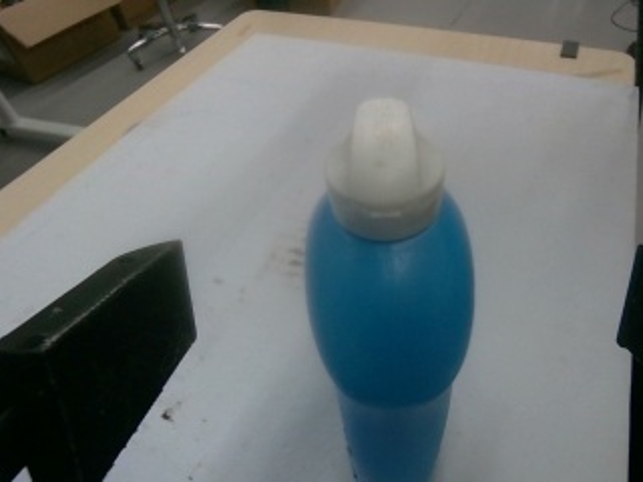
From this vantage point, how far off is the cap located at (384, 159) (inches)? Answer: 4.3 inches
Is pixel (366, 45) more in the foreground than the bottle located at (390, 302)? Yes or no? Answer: no
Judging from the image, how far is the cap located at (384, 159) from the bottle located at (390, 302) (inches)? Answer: 1.5 inches
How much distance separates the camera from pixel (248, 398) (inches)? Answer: 10.9 inches
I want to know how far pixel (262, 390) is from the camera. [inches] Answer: 11.0 inches
